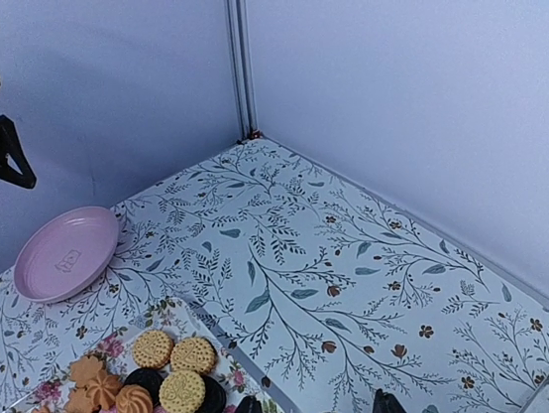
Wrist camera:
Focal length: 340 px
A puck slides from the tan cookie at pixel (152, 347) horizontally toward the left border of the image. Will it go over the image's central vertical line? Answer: no
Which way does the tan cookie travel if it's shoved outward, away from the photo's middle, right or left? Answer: left
